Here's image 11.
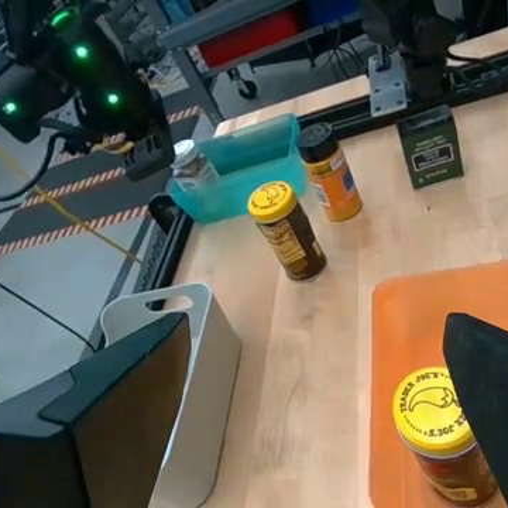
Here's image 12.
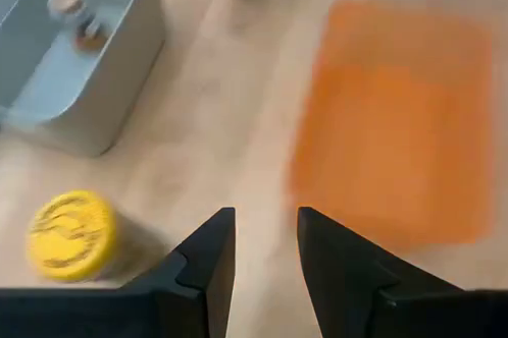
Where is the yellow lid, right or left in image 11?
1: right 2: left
1

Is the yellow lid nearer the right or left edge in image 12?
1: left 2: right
1

